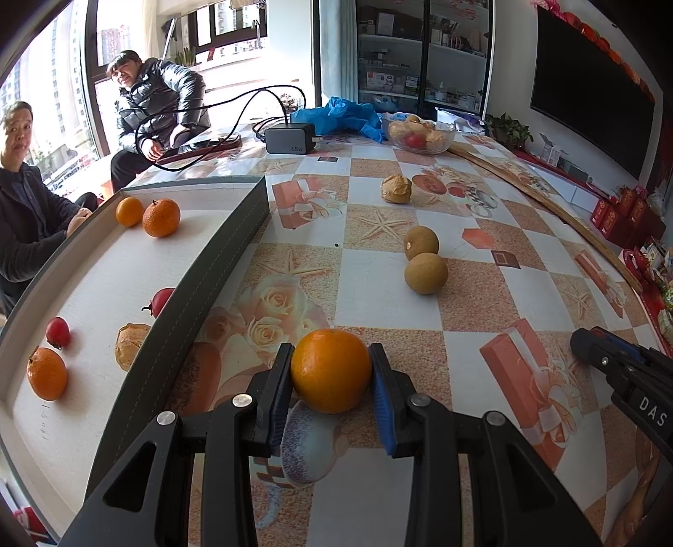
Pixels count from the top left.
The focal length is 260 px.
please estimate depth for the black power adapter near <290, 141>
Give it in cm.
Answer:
The camera is 32 cm from the black power adapter near <290, 141>.
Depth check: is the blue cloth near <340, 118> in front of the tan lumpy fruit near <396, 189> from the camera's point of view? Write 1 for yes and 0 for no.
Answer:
0
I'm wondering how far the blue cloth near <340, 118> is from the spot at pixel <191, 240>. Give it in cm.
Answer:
The distance is about 34 cm.
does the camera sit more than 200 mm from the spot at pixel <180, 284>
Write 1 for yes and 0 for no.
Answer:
0
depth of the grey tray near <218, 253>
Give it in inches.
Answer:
Its depth is about 6 in.
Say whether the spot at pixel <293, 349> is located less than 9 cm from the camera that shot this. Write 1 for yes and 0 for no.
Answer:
0
